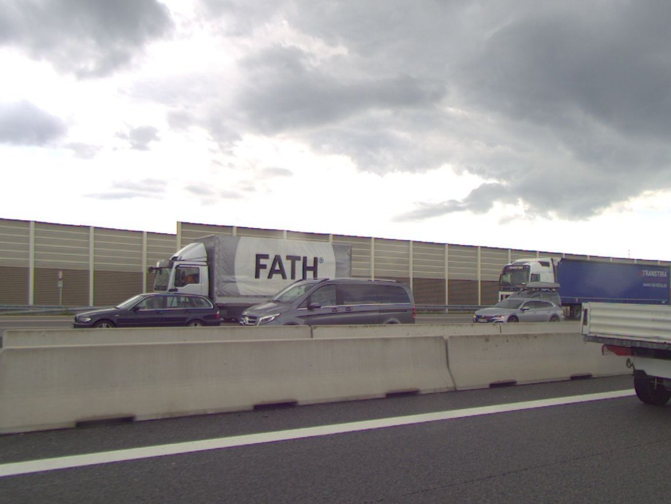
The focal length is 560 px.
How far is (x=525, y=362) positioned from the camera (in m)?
6.22

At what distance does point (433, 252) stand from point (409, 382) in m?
42.4

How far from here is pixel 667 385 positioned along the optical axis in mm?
5088

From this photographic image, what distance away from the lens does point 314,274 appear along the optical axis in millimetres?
23410

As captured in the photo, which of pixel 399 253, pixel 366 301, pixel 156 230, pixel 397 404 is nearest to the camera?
pixel 397 404

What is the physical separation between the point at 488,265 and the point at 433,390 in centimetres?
4694

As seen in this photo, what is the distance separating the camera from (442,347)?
8.63m

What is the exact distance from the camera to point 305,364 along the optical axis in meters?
7.25

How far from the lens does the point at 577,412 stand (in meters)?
6.87

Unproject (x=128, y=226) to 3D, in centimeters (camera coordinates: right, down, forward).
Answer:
(-1563, -182, 4194)

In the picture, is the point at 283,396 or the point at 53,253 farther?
the point at 53,253

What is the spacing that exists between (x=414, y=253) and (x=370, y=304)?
110 feet

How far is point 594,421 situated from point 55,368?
19.3 feet

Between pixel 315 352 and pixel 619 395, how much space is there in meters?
3.57

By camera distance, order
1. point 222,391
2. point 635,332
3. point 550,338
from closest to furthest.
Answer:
point 635,332 → point 550,338 → point 222,391

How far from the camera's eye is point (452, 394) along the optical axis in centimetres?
782

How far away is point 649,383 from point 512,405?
66.1 inches

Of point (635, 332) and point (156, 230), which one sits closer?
point (635, 332)

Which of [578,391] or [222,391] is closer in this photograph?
[578,391]

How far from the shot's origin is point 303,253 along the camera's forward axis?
23.0m

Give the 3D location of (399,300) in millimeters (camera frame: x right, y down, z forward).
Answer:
(1800, 1344, 16174)

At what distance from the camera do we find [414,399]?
7.58 metres

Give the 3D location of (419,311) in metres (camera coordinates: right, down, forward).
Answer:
(2.44, 1.68, 16.55)
